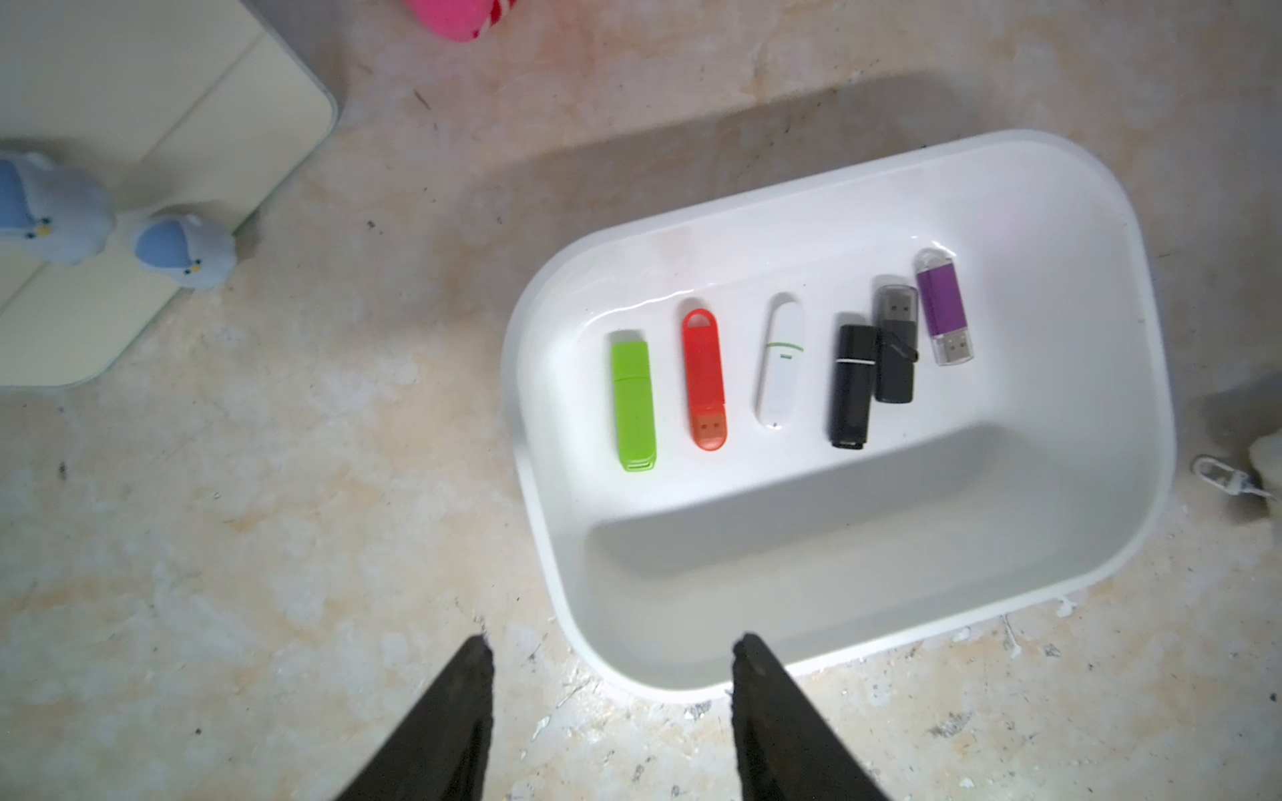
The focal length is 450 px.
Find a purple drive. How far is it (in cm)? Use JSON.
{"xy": [937, 274], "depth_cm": 22.3}
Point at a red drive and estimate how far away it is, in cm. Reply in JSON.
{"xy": [705, 390], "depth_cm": 21.7}
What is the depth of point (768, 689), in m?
0.076
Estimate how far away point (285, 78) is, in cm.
18.0
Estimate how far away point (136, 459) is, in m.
0.215
